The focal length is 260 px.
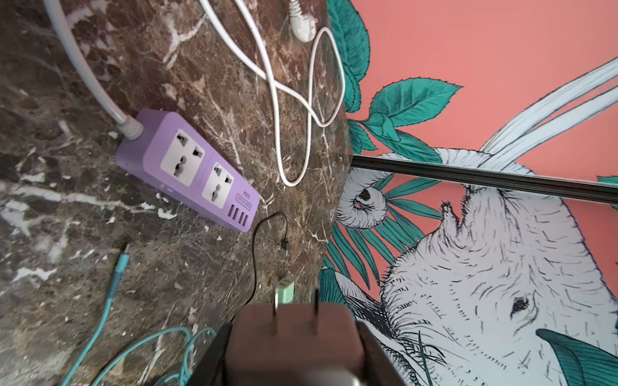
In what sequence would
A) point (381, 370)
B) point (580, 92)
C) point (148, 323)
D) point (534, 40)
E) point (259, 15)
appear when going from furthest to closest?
1. point (580, 92)
2. point (534, 40)
3. point (259, 15)
4. point (148, 323)
5. point (381, 370)

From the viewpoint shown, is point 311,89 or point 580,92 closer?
point 311,89

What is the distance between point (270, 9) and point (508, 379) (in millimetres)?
826

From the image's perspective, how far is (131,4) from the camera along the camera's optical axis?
17.5 cm

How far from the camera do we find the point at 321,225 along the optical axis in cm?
67.0

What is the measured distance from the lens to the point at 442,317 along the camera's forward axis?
2.248 ft

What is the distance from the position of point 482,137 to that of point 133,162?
801 millimetres

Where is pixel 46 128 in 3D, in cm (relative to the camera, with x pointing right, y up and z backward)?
(-15.6, 3.6, -14.3)

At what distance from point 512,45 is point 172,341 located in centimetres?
70.9

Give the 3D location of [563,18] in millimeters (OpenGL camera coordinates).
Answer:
(421, 272, -452)

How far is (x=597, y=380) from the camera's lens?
0.57 m

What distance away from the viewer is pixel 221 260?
1.037 feet

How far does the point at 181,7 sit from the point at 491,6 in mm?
517

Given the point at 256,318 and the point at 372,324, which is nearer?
the point at 256,318

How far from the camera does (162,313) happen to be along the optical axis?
24.4 centimetres

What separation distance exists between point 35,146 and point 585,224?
3.395 ft

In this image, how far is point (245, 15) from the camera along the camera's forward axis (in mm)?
259

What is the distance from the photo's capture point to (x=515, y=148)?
28.04 inches

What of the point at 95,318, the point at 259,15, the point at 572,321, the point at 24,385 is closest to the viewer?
the point at 24,385

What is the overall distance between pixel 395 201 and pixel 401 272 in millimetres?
214

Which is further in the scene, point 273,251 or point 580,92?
point 580,92

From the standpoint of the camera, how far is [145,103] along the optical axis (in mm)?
196

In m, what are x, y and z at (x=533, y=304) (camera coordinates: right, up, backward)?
(0.531, -0.248, -0.653)
